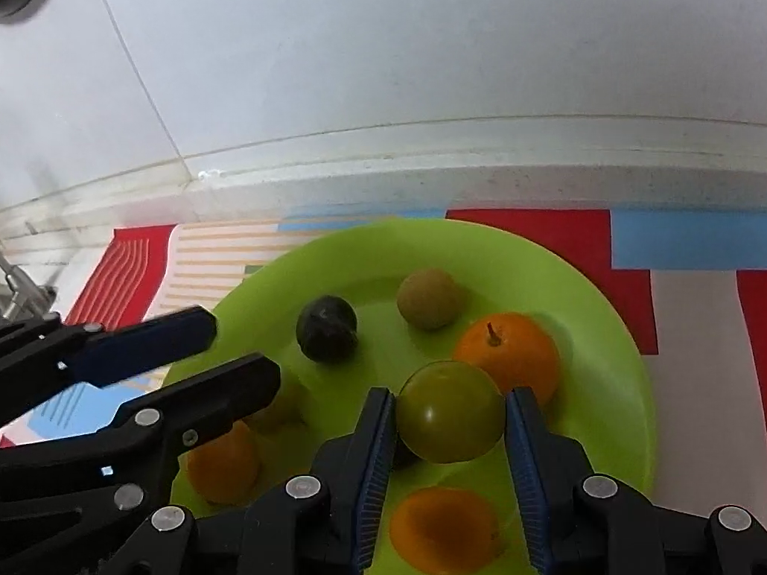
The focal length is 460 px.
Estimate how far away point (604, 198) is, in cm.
22.3
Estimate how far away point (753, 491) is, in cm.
13.3
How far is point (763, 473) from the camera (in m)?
0.136
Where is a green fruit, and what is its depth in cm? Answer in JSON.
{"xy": [450, 411], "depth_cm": 10.4}
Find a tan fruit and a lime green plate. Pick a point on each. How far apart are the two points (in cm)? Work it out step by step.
Tan fruit: at (430, 299), depth ≈ 19.7 cm
Lime green plate: at (600, 315), depth ≈ 17.8 cm
Offset across the image ≈ 7.0 cm
Depth offset = 19.7 − 17.8 = 1.9 cm
Total distance = √(offset across the image² + depth offset²) = √(7.0² + 1.9²) = 7.3 cm
